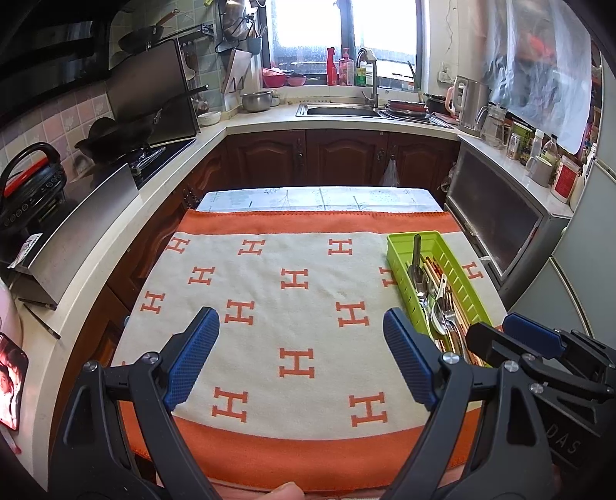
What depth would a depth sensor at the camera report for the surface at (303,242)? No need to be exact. 47 cm
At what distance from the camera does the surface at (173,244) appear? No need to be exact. 47 cm
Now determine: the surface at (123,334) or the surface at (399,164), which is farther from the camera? the surface at (399,164)
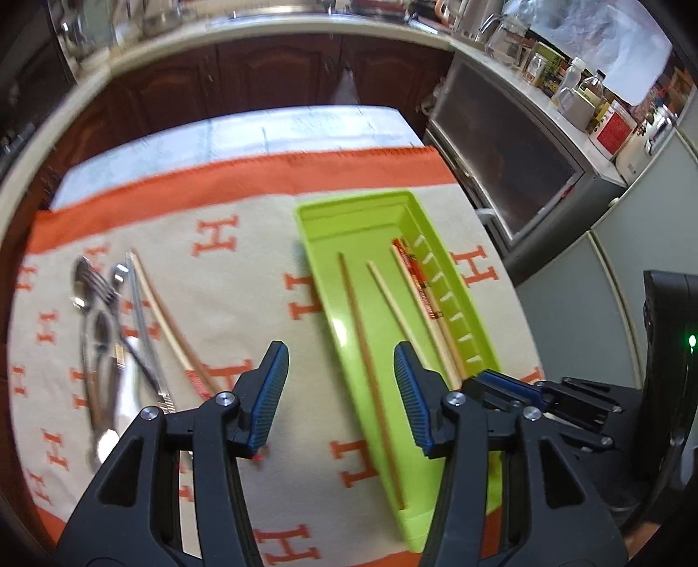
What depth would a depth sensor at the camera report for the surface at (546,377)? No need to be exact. 50 cm
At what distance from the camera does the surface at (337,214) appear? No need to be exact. 24 cm
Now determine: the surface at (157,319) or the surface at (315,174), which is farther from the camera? the surface at (315,174)
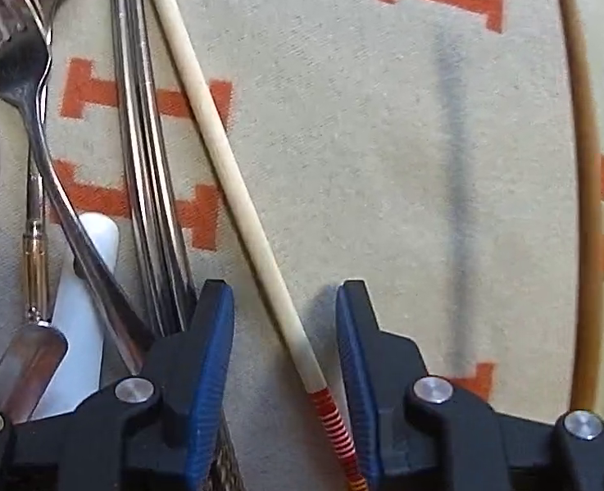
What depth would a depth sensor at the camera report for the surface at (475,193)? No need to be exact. 15 cm
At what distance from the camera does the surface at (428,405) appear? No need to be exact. 8 cm
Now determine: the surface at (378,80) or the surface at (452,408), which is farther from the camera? the surface at (378,80)
